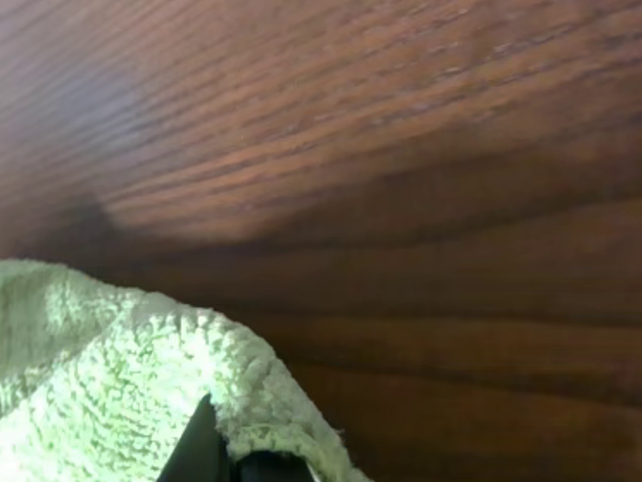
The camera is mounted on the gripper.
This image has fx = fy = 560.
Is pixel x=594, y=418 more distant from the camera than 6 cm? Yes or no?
Yes.
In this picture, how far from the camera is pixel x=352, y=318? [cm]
15.0 cm.
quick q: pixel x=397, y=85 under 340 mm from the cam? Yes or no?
Yes.
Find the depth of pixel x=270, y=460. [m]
0.069 m.
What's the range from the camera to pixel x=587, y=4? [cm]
12.7 cm.
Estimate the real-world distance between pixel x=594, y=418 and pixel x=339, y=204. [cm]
7.5 cm.
